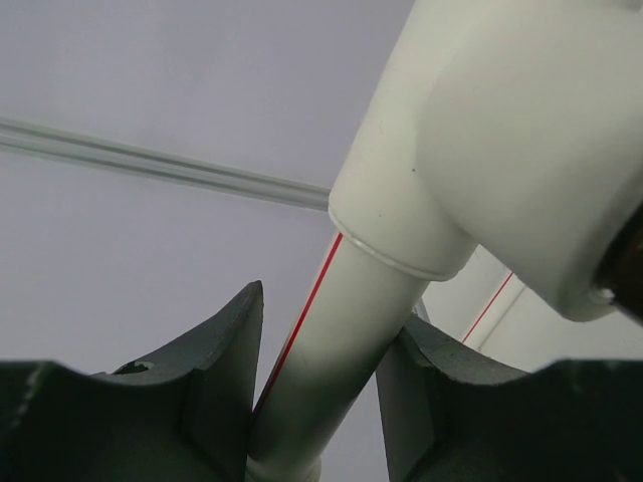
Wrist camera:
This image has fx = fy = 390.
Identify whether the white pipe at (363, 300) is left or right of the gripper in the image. Right
